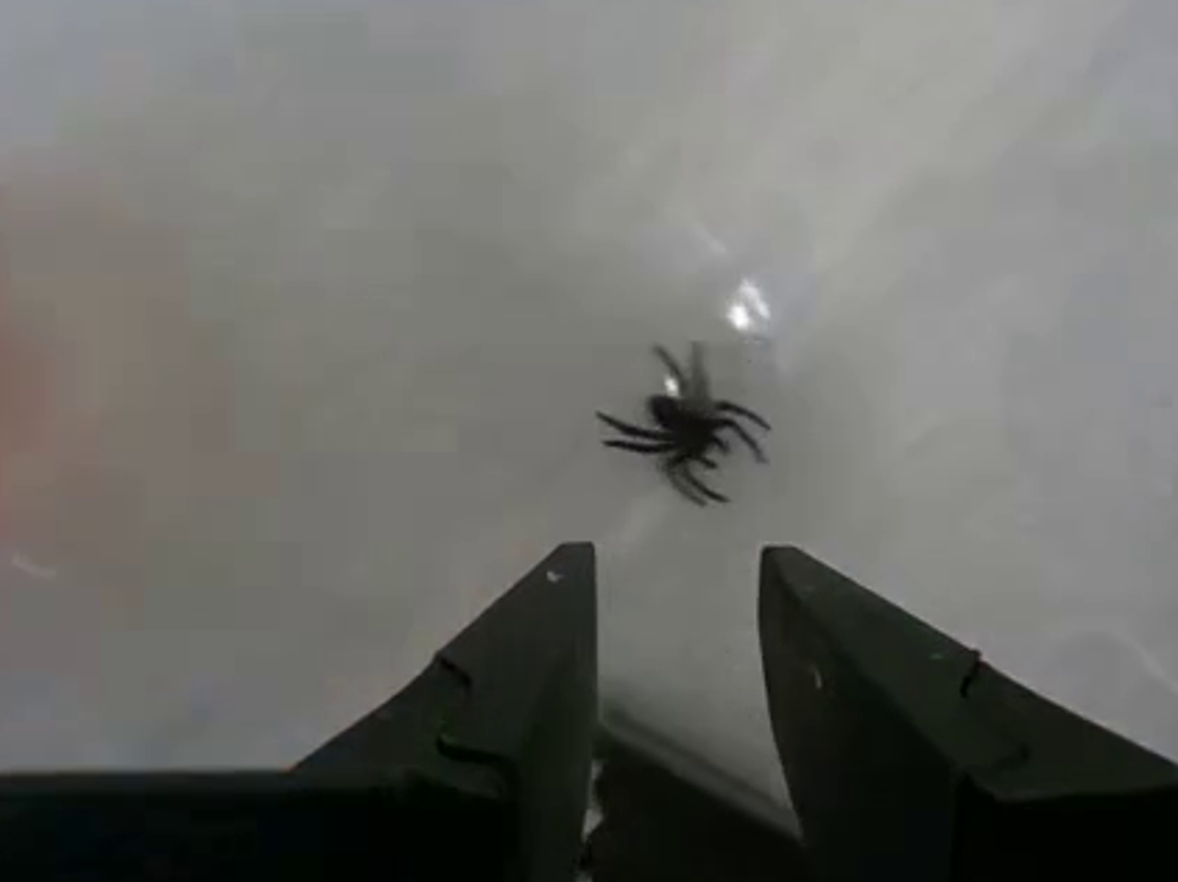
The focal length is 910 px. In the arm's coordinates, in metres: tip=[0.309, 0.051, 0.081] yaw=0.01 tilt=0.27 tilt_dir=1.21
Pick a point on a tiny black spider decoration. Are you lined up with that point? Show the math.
Tiny black spider decoration: at (693, 414)
Where the gripper would land: (609, 477)
Offset right in the picture ≈ 0.018 m
Offset up in the picture ≈ 0.014 m
Picture right, in the arm's axes = (cos(yaw), sin(yaw)) = (cos(0.01), sin(0.01)) = (1.000, 0.010)
Picture up, in the arm's axes = (-sin(yaw), cos(yaw)) = (-0.010, 1.000)
Move = offset right * picture right + offset up * picture up = 0.018 * (1.000, 0.010) + 0.014 * (-0.010, 1.000) = (0.018, 0.014) m
Target = tip + move = (0.309, 0.051) + (0.018, 0.014) = (0.327, 0.065) m
Distance to move = sqrt(0.018^2 + 0.014^2) = 0.023 m
Lined up (within 0.02 m)? 0.023 >= 0.02, so no
